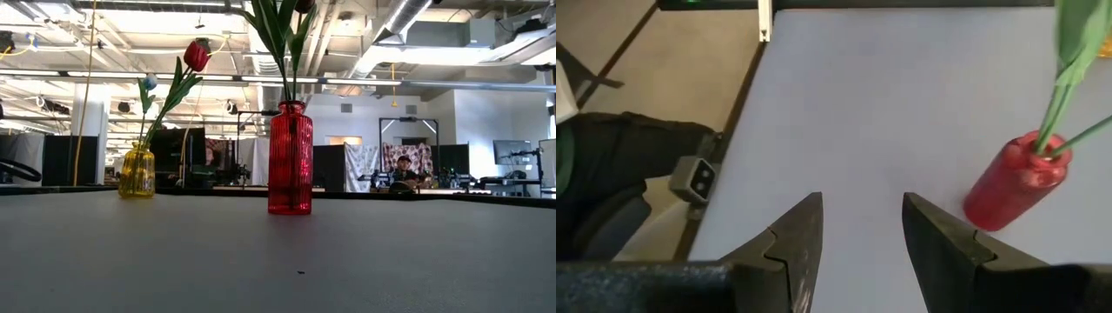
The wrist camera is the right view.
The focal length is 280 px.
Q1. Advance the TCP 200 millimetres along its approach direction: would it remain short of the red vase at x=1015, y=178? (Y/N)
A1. N

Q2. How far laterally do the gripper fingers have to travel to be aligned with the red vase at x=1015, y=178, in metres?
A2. right: 0.135 metres

